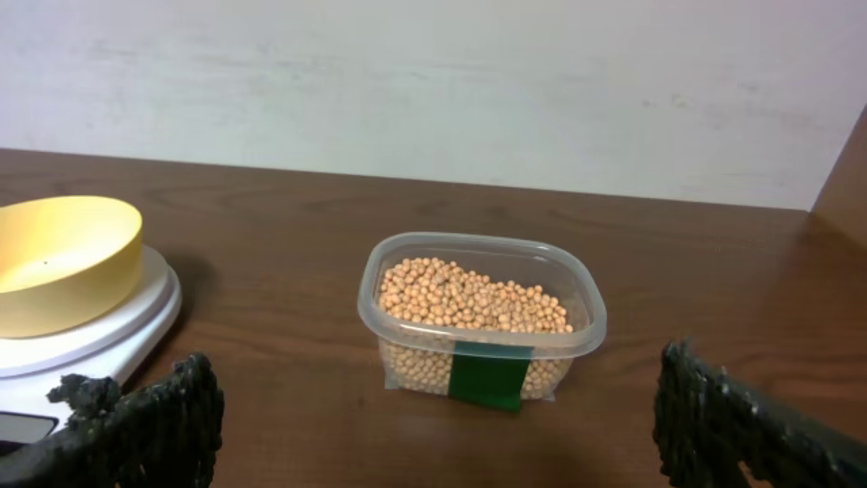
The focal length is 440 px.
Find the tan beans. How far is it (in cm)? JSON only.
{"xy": [468, 297], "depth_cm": 29.8}
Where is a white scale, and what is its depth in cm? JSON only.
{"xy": [129, 332], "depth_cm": 29.3}
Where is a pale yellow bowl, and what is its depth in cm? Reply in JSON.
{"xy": [61, 262], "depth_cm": 32.5}
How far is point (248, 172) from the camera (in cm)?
60.4
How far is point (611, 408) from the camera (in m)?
0.29
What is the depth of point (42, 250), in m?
0.32
